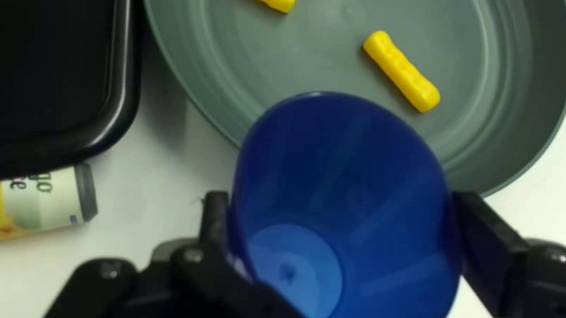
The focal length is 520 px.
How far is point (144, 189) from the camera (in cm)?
25.4
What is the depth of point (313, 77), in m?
0.29
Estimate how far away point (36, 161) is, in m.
0.22
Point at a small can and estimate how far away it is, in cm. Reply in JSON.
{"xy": [29, 203], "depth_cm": 21.5}
